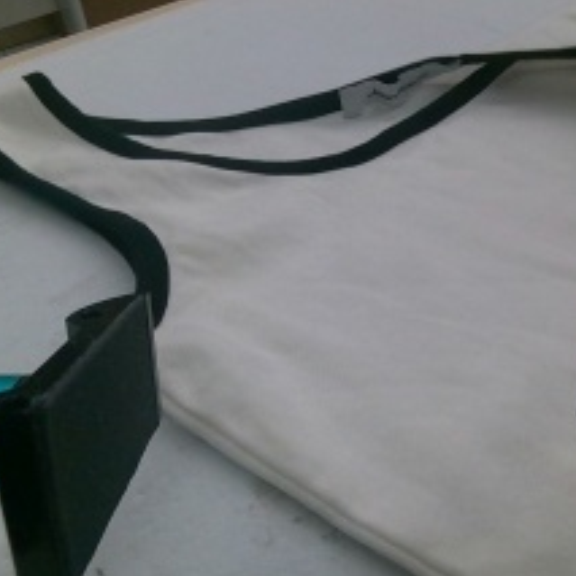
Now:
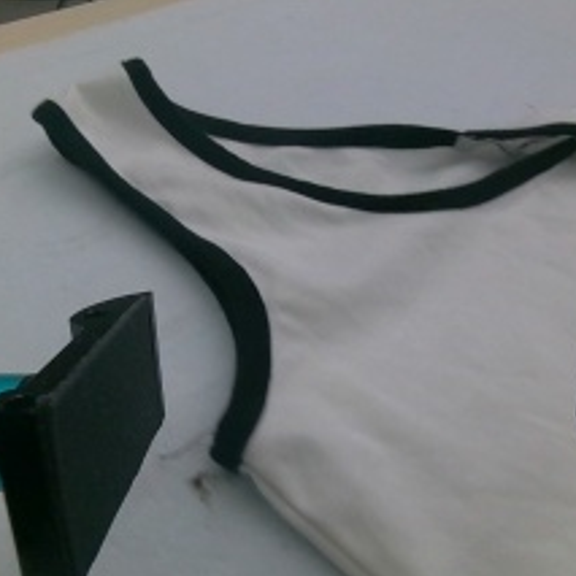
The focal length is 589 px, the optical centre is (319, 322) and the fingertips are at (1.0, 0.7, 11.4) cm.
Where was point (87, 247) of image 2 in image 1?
[6, 232]
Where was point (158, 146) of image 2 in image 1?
[65, 146]
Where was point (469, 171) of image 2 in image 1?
[360, 133]
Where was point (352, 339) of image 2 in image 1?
[252, 273]
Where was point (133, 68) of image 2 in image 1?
[35, 81]
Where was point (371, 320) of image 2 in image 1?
[272, 257]
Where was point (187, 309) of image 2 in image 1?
[97, 269]
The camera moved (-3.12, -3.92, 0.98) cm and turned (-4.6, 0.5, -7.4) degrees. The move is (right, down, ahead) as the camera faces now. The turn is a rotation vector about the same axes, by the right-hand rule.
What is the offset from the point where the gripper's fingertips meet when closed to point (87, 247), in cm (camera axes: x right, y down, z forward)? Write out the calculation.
In image 1: (6, 232)
Lens distortion: small
Without the rotation = (6, 232) rotated by (4.6, -0.5, 7.4) degrees = (11, 141)
Disparity in y = 141 − 247 = -106 px
Pixels from centre = 141 − 322 = -181 px
Depth = (focal length × move down − pixels from centre × move ahead) / disparity = (589 × (-3.92) − (-181) × 0.98) / (-106) = (-2308.88 − (-177.38)) / (-106) = -2131.5 / (-106) = 20.1 cm
Right of the camera = (x − centre x) × depth / focal length = (87 − 319) × 20.1 / 589 = -7.9 cm
Down from the camera = (y − centre y) × depth / focal length = (247 − 322) × 20.1 / 589 = -2.6 cm
From the fingertips = (right, down, depth) − fingertips = (-7.9, -2.6, 20.1) − (1.0, 0.7, 11.4) = (-8.9, -3.3, 8.7) cm
Between the fingers? no
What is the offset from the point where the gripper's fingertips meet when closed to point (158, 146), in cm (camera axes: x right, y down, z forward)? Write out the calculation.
In image 1: (65, 146)
Lens distortion: small
Without the rotation = (65, 146) rotated by (4.6, -0.5, 7.4) degrees = (80, 59)
Disparity in y = 59 − 146 = -87 px
Pixels from centre = 59 − 322 = -263 px
Depth = (focal length × move down − pixels from centre × move ahead) / disparity = (589 × (-3.92) − (-263) × 0.98) / (-87) = (-2308.88 − (-257.74)) / (-87) = -2051.14 / (-87) = 23.6 cm
Right of the camera = (x − centre x) × depth / focal length = (158 − 319) × 23.6 / 589 = -6.5 cm
Down from the camera = (y − centre y) × depth / focal length = (146 − 322) × 23.6 / 589 = -7.1 cm
From the fingertips = (right, down, depth) − fingertips = (-6.5, -7.1, 23.6) − (1.0, 0.7, 11.4) = (-7.5, -7.8, 12.2) cm
Between the fingers? no
